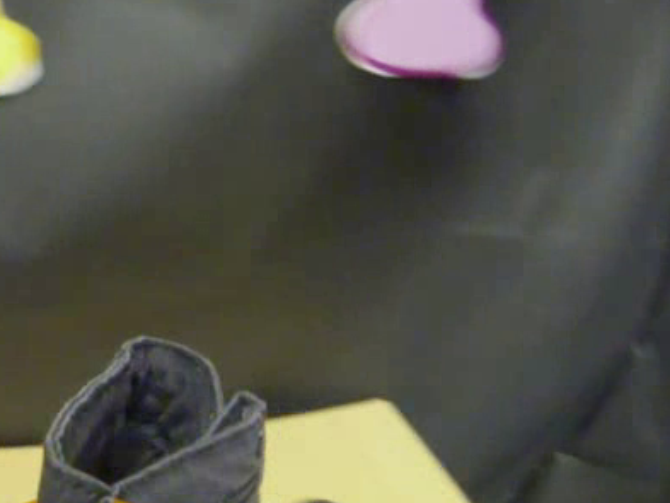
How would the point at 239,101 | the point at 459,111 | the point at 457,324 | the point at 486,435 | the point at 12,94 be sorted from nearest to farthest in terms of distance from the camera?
the point at 12,94, the point at 239,101, the point at 459,111, the point at 457,324, the point at 486,435

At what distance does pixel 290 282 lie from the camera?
408 millimetres

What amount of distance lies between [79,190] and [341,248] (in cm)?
19.9

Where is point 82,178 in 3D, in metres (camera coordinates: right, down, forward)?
(-0.147, -0.051, 0.297)

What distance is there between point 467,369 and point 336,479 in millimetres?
217

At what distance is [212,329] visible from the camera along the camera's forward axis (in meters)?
0.39

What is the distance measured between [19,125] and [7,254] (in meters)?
0.10

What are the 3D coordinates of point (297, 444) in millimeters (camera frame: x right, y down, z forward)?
(-21, 185, 452)

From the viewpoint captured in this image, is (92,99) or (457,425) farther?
(457,425)

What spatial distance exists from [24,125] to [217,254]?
6.31 inches

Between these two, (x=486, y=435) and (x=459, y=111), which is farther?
(x=486, y=435)

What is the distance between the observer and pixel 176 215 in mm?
337

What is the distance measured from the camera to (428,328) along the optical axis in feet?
1.67

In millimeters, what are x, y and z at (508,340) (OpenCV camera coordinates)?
(202, 101, 584)

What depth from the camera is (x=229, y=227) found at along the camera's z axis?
0.36 m

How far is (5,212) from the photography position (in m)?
0.28

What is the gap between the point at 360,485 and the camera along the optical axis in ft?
1.36

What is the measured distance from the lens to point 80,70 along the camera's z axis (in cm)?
27.4

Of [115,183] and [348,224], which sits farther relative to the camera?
[348,224]

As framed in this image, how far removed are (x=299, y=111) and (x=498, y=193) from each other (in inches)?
8.61

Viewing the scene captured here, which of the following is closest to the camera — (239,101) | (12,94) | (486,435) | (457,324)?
(12,94)

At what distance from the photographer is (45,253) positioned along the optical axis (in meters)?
0.30

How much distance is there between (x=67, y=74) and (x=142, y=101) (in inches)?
1.89
